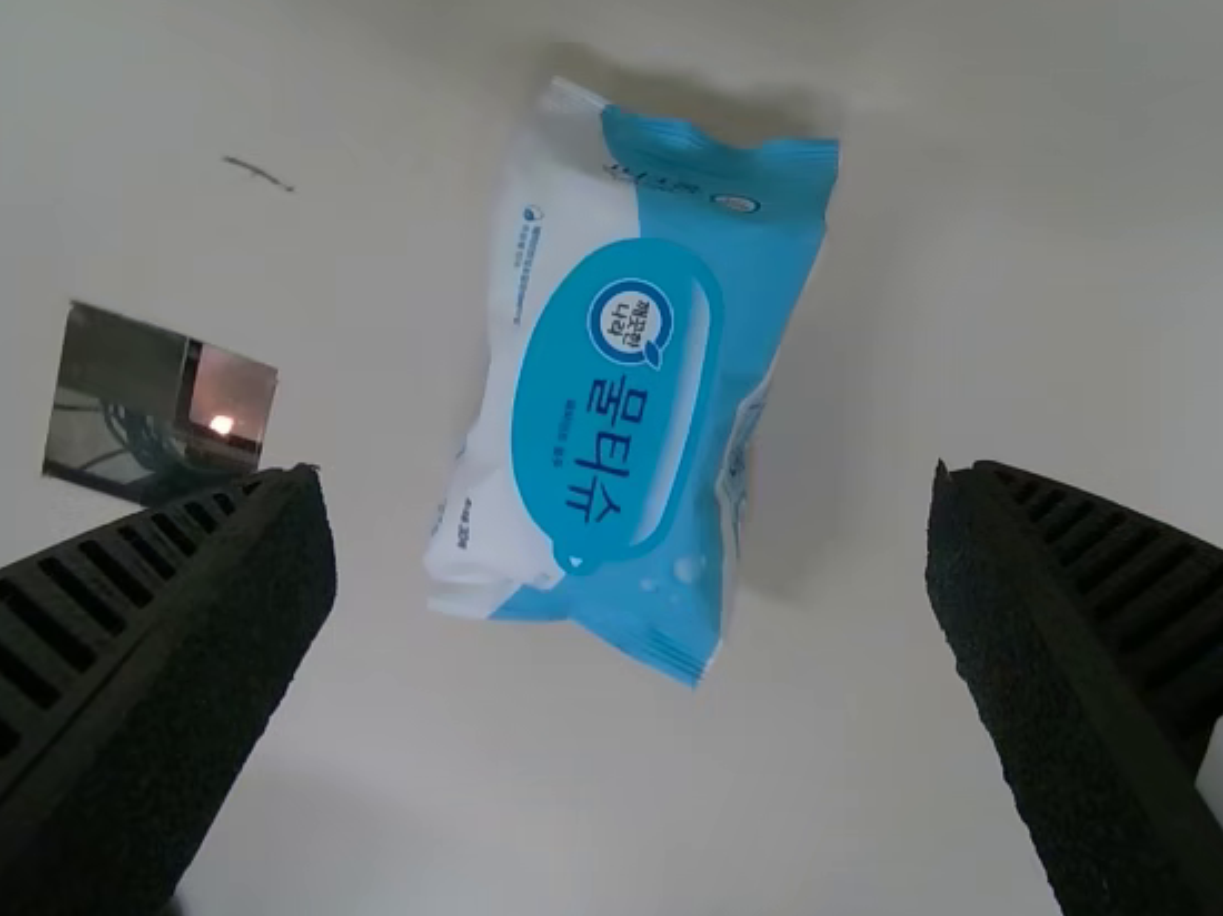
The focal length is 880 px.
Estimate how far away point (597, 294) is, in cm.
20.6
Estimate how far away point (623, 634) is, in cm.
23.4
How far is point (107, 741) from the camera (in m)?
0.067
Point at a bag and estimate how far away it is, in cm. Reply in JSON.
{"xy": [654, 245], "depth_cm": 20.4}
